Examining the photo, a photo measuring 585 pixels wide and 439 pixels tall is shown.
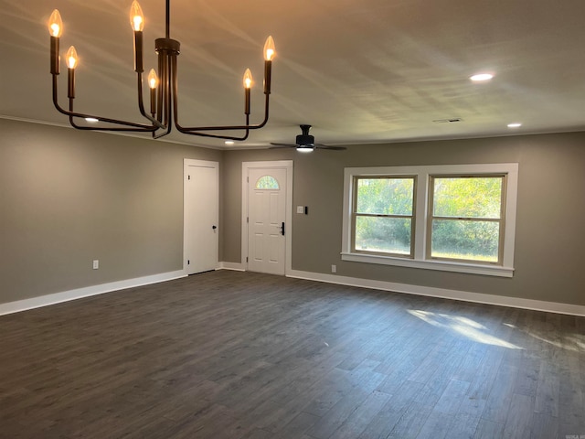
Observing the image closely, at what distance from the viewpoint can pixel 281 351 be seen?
3965mm

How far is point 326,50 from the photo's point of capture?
2447 millimetres

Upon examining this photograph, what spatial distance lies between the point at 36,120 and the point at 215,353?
3.79 metres

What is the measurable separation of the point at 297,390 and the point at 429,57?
2.60 m

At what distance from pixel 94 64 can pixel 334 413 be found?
2.99m

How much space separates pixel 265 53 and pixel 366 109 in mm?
2702

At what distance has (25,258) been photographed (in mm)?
5125

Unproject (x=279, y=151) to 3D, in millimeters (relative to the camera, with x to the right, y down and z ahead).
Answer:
(-251, -1291, 7590)

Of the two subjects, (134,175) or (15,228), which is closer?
(15,228)

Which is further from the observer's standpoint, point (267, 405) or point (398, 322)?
point (398, 322)

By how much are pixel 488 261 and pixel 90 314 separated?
5.52m

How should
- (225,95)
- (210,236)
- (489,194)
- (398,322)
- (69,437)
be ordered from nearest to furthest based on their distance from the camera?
1. (69,437)
2. (225,95)
3. (398,322)
4. (489,194)
5. (210,236)

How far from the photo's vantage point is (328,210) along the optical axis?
711cm

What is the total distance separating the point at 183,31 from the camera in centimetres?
219

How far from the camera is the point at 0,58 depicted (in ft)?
8.86

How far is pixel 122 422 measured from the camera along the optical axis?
2.68m

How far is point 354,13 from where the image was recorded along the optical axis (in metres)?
1.94

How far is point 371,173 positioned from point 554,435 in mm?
4628

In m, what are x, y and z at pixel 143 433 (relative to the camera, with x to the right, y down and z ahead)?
(-0.95, 1.37, 2.57)

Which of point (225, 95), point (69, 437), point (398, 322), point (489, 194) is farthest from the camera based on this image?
point (489, 194)

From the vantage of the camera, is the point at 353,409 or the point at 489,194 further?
the point at 489,194

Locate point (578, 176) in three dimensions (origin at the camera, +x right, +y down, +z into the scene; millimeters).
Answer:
(3737, -568, 5238)

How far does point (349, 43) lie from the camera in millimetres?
2322
